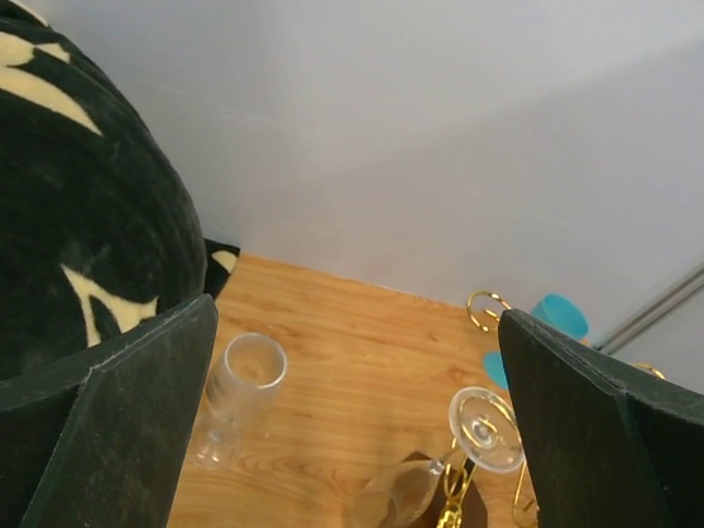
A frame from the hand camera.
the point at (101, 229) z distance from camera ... 37.3 cm
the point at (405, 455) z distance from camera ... 66.4 cm
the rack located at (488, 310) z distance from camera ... 94.1 cm
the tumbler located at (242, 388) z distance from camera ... 43.6 cm
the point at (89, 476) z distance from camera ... 8.3 cm
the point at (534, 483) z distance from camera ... 11.9 cm
